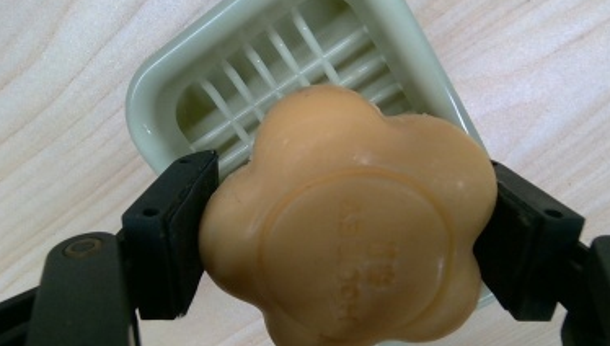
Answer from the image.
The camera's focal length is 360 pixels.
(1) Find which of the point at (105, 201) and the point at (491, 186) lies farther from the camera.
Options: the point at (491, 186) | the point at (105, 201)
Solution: the point at (105, 201)
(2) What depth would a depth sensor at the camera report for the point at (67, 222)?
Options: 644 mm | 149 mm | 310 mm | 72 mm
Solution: 149 mm
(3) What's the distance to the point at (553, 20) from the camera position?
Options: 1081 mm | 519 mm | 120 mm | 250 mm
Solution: 120 mm
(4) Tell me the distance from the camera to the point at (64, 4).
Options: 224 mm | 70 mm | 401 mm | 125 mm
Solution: 125 mm
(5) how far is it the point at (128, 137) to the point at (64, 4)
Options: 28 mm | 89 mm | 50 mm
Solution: 50 mm
